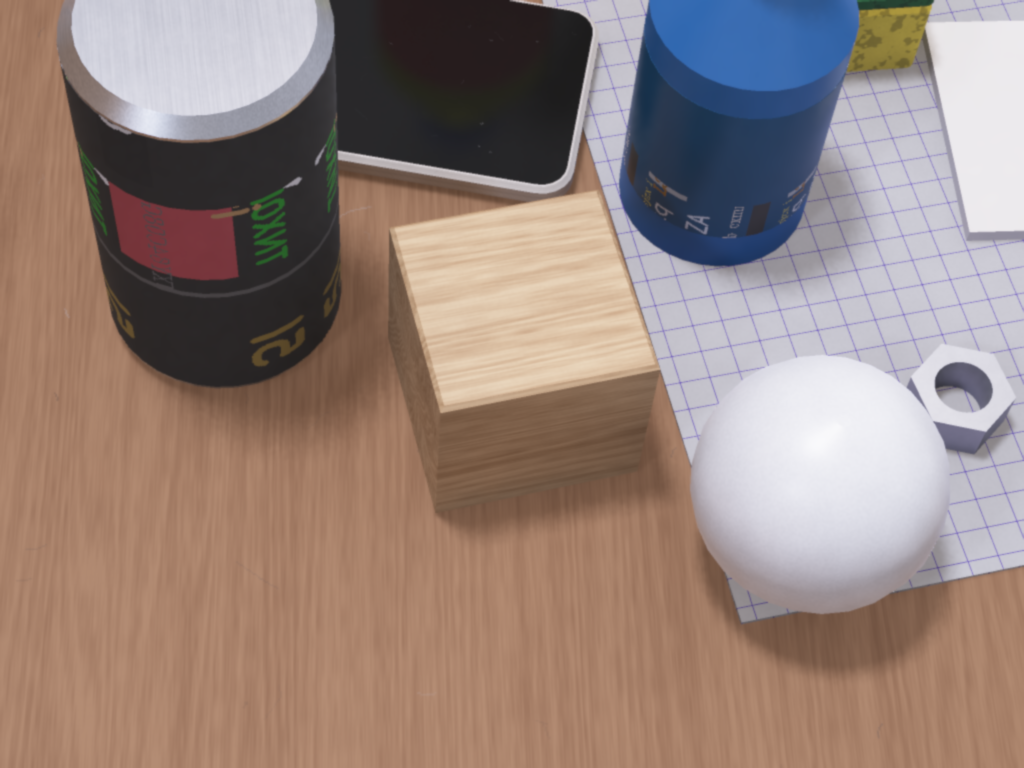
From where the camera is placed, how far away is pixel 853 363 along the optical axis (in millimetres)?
535

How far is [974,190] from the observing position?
63.1cm

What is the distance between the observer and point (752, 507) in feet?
1.699

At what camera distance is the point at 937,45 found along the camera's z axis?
659mm

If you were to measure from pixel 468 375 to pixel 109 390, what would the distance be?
0.384ft

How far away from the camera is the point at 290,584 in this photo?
0.559 m

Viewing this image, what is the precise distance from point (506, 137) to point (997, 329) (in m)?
0.155

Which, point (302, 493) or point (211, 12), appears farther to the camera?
point (302, 493)

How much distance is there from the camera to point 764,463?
1.695ft

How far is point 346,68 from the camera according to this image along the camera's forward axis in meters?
0.637

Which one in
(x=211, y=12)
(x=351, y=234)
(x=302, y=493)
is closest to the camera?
(x=211, y=12)

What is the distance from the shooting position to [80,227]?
24.15 inches

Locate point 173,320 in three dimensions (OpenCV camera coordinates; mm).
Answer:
(-90, -17, 556)

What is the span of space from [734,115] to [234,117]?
142mm

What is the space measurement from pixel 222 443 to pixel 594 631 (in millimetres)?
115

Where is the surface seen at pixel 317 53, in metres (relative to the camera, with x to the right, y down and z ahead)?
(-0.046, -0.078, 0.498)

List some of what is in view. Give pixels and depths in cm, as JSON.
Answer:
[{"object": "ball", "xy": [820, 484], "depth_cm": 51.1}, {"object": "block", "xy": [519, 349], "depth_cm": 53.3}]

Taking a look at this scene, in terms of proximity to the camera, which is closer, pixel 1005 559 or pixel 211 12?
pixel 211 12
